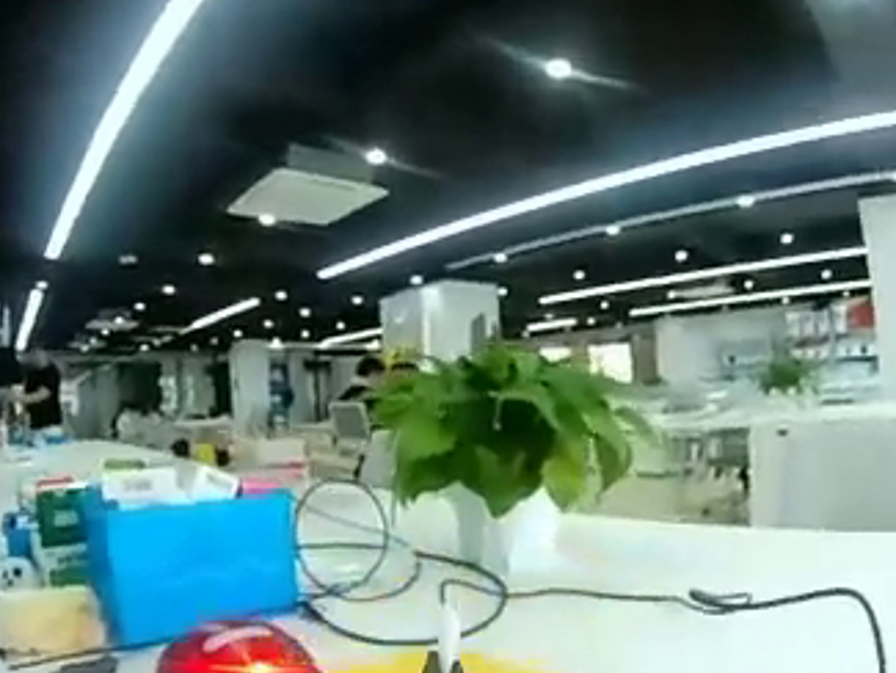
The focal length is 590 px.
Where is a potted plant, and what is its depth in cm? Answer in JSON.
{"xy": [508, 431], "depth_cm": 69.0}
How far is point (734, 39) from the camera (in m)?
2.50
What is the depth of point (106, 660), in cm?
42.5
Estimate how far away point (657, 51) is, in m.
2.69
